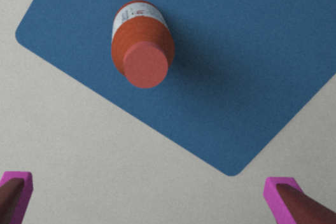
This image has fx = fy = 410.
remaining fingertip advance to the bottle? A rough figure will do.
162 mm.
